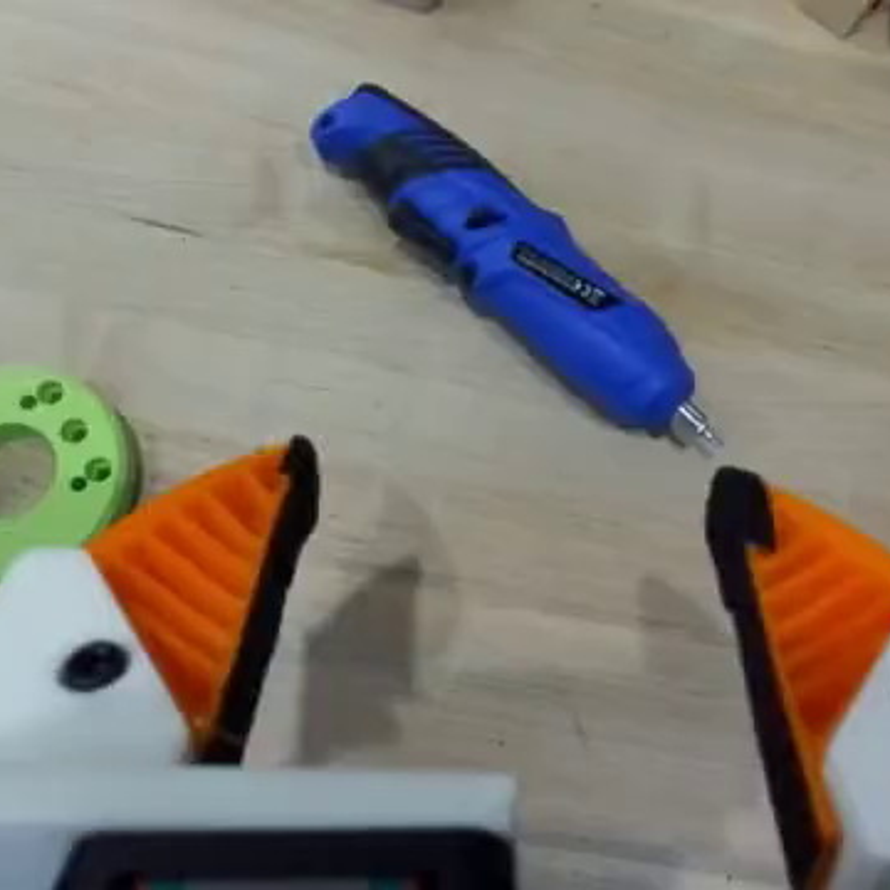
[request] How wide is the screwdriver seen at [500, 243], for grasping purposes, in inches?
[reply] 2.0 in
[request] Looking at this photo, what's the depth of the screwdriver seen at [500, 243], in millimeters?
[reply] 380 mm
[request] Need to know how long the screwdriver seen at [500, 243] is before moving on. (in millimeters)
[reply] 224 mm
